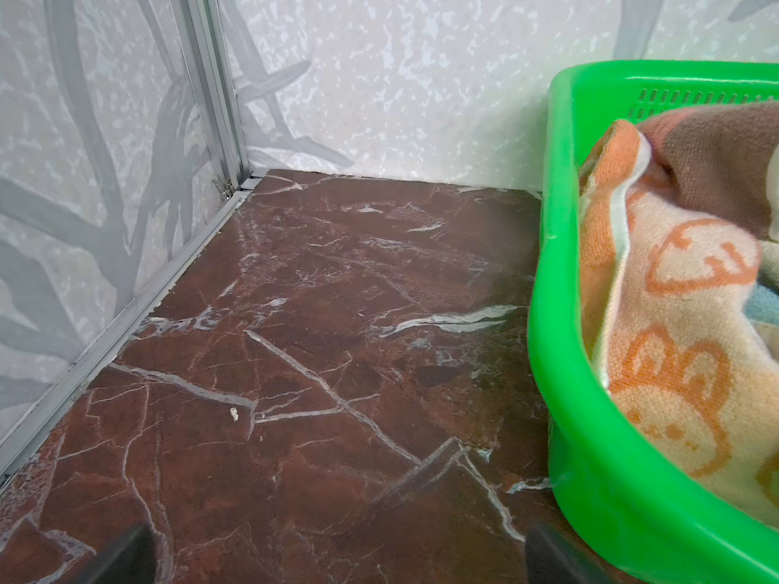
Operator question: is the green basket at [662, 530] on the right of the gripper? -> Yes
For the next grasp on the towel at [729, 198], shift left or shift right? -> Right
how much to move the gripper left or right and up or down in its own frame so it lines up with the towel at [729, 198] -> Right 17.8 cm, up 6.2 cm
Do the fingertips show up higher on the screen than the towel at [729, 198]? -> No
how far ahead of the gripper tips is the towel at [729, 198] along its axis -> ~11.3 cm
